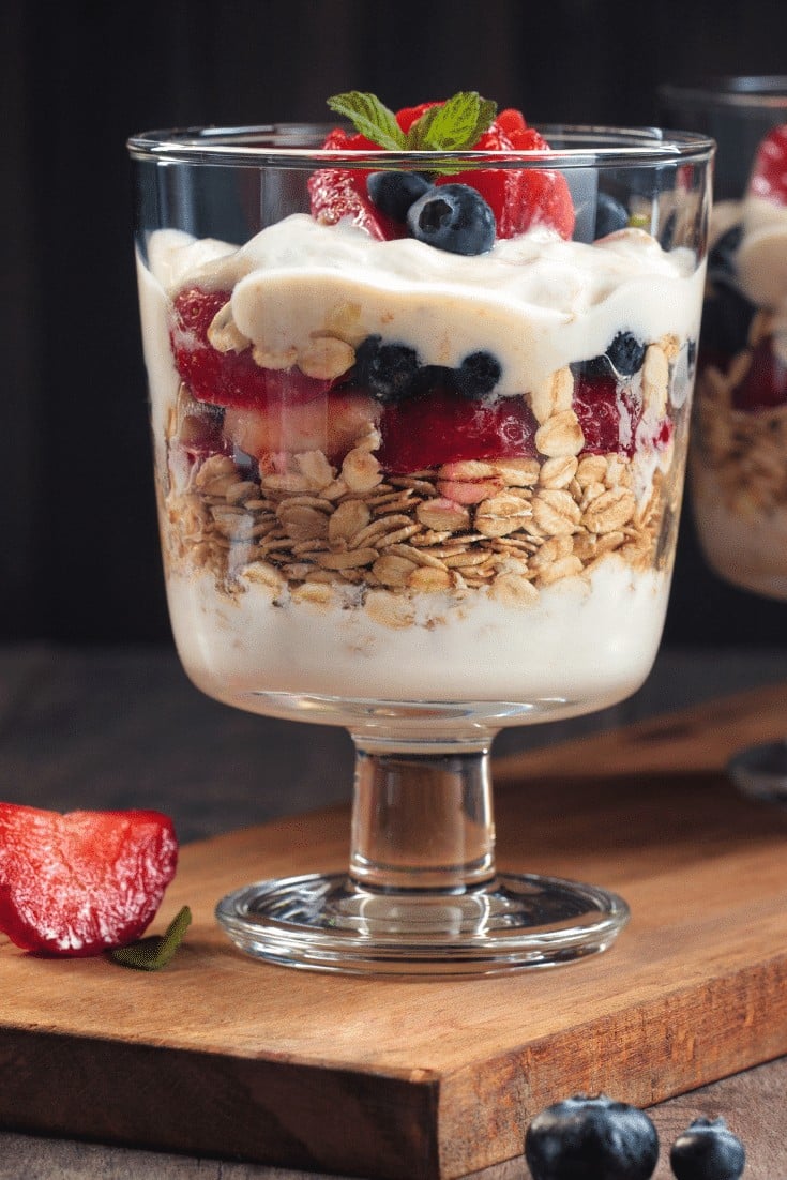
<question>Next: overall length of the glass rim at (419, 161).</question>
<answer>about 9.8 centimetres</answer>
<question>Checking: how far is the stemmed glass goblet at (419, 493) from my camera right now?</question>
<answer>about 49.6 centimetres</answer>
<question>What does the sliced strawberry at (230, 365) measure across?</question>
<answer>about 1.9 centimetres</answer>
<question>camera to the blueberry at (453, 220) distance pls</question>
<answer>about 48.7 centimetres</answer>
